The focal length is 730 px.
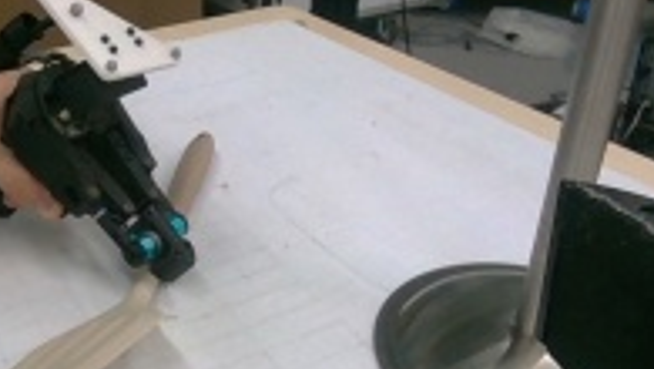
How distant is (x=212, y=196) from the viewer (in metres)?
0.493

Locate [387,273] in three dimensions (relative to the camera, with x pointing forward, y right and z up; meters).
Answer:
(0.428, 0.032, -0.051)

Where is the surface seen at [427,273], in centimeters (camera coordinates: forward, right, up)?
(42.4, 5.3, -5.0)

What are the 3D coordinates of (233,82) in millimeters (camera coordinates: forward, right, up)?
(674, -88, 95)

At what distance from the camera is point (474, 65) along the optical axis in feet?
9.341

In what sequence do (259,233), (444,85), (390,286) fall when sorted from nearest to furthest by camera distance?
1. (390,286)
2. (259,233)
3. (444,85)

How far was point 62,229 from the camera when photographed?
446 mm

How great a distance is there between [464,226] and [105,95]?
236 millimetres

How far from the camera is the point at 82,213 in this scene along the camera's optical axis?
1.232 feet

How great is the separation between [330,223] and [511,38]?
9.014 feet

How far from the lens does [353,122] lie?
60.5cm

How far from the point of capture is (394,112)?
625 millimetres

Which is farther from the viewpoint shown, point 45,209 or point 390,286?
point 390,286

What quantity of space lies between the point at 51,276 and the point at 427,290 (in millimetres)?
212

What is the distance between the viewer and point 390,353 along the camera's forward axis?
364 millimetres

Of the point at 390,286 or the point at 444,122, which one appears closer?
the point at 390,286

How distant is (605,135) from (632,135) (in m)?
1.682

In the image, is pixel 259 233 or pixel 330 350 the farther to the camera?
pixel 259 233

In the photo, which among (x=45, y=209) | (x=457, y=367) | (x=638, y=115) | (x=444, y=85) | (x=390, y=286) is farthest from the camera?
(x=638, y=115)

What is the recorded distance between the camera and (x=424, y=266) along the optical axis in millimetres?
437

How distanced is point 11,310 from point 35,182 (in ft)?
0.236

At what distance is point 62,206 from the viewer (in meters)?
0.384
